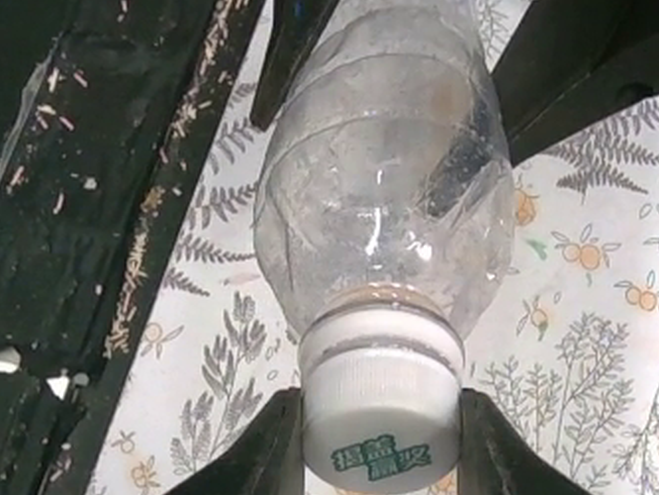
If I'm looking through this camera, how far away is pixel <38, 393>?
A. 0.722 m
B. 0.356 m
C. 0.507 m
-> B
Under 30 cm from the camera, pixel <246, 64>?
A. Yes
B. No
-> B
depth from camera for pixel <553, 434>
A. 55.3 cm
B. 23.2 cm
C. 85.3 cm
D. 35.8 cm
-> D
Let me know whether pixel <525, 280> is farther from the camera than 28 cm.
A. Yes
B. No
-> A
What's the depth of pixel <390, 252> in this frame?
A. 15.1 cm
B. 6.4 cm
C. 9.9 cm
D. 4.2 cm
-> A
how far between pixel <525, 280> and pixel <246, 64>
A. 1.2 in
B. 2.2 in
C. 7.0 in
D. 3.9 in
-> C
